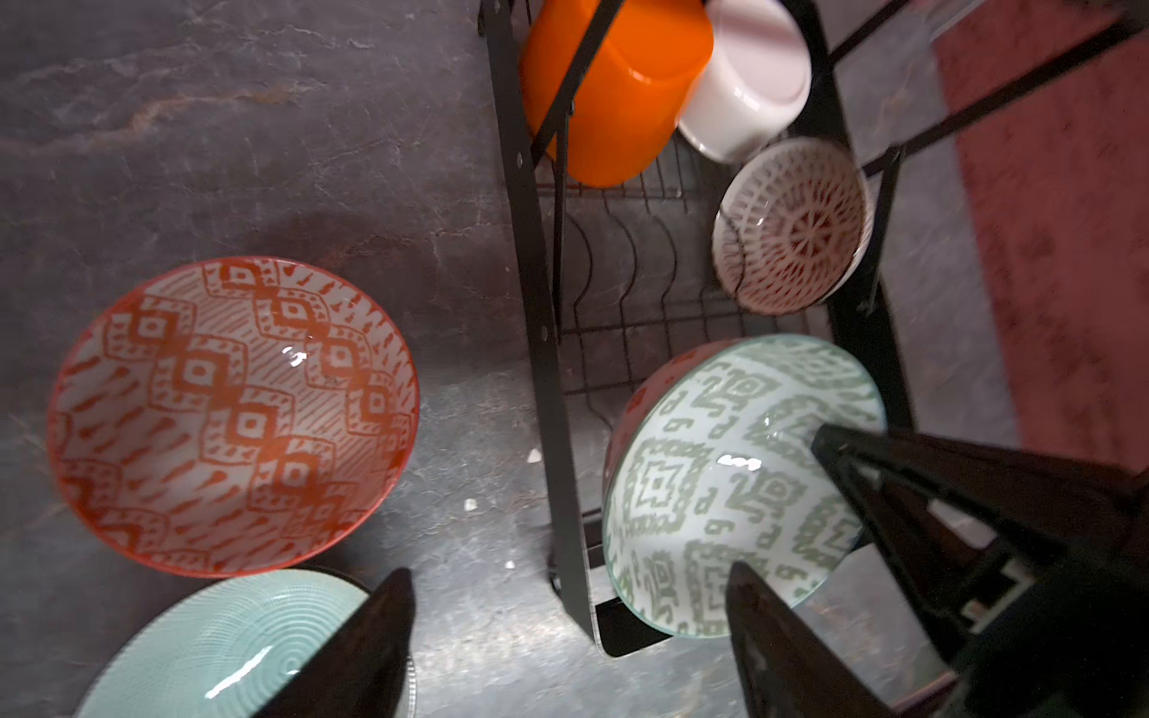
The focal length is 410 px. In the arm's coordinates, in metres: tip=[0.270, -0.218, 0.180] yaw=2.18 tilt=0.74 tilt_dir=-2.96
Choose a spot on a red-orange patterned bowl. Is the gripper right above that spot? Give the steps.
Red-orange patterned bowl: at (233, 412)
Spot straight below the gripper: (466, 499)
Offset right in the image ≈ -0.114 m
Offset up in the image ≈ 0.045 m
Image right, in the arm's axes = (cos(yaw), sin(yaw)) = (cos(2.18), sin(2.18)) = (-0.572, 0.820)
Image up, in the arm's axes = (-sin(yaw), cos(yaw)) = (-0.820, -0.572)
Move = offset right × image right + offset up × image up = -0.114 × (-0.572, 0.820) + 0.045 × (-0.820, -0.572) = (0.028, -0.119) m
Goal = tip + move = (0.270, -0.218) + (0.028, -0.119) = (0.298, -0.337) m
Distance to move = √(0.028² + (-0.119)²) = 0.122 m
Lined up (within 0.02 m)? 0.122 ≥ 0.02, so no
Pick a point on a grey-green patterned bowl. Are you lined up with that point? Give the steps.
Grey-green patterned bowl: at (724, 492)
Spot straight below the gripper: (466, 499)
Offset right in the image ≈ 0.109 m
Offset up in the image ≈ 0.009 m
Image right, in the arm's axes = (cos(yaw), sin(yaw)) = (cos(2.18), sin(2.18)) = (-0.572, 0.820)
Image up, in the arm's axes = (-sin(yaw), cos(yaw)) = (-0.820, -0.572)
Move = offset right × image right + offset up × image up = 0.109 × (-0.572, 0.820) + 0.009 × (-0.820, -0.572) = (-0.070, 0.084) m
Goal = tip + move = (0.270, -0.218) + (-0.070, 0.084) = (0.200, -0.134) m
Distance to move = √((-0.070)² + 0.084²) = 0.109 m
Lined up (within 0.02 m)? 0.109 ≥ 0.02, so no
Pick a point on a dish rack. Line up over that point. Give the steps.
Dish rack: at (624, 300)
Spot straight below the gripper: (466, 499)
Offset right in the image ≈ 0.112 m
Offset up in the image ≈ 0.132 m
Image right, in the arm's axes = (cos(yaw), sin(yaw)) = (cos(2.18), sin(2.18)) = (-0.572, 0.820)
Image up, in the arm's axes = (-sin(yaw), cos(yaw)) = (-0.820, -0.572)
Move = offset right × image right + offset up × image up = 0.112 × (-0.572, 0.820) + 0.132 × (-0.820, -0.572) = (-0.172, 0.016) m
Goal = tip + move = (0.270, -0.218) + (-0.172, 0.016) = (0.098, -0.202) m
Distance to move = √((-0.172)² + 0.016²) = 0.173 m
Already lined up (within 0.02 m)? 0.173 ≥ 0.02, so no
